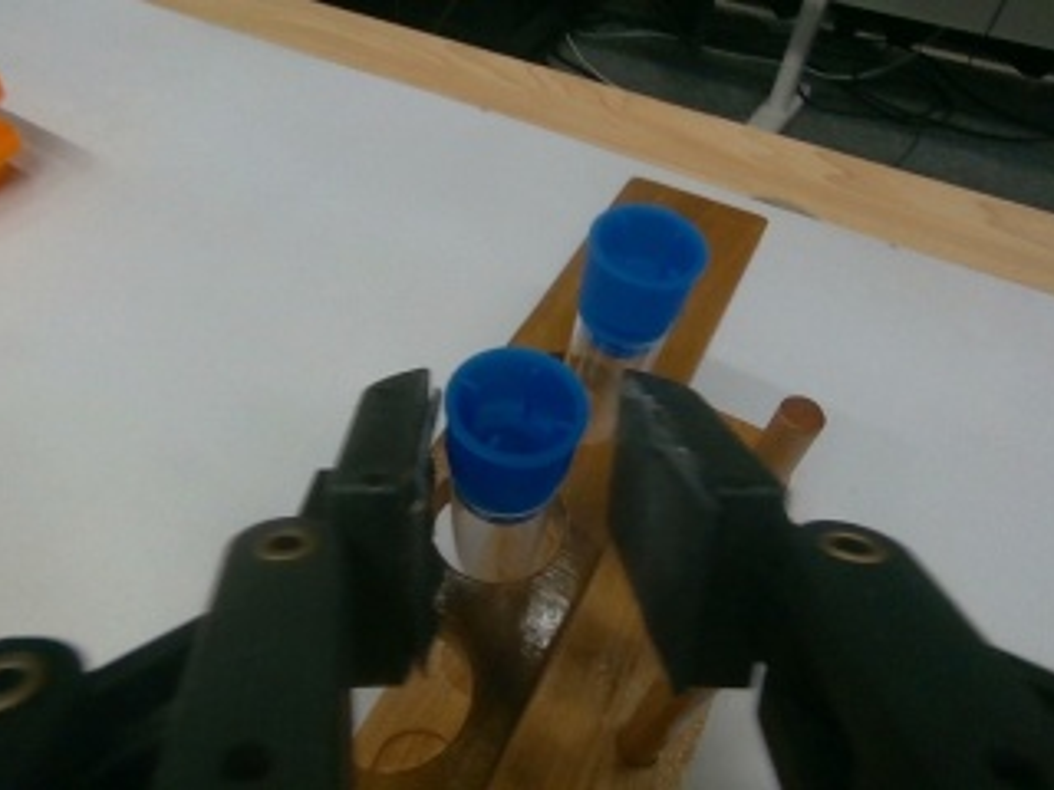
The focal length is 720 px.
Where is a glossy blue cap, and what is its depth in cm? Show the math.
Location: (515, 393)
Opposite edges: (517, 350), (517, 518)
Size in the image = 518 − 350 = 168 px
Actual size ≈ 1.9 cm
Depth = focal length × actual size / size in the image = 720 × 1.9 / 168 = 8.1 cm
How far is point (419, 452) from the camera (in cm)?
7.9
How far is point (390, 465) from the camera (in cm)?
7.6
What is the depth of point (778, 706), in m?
0.07
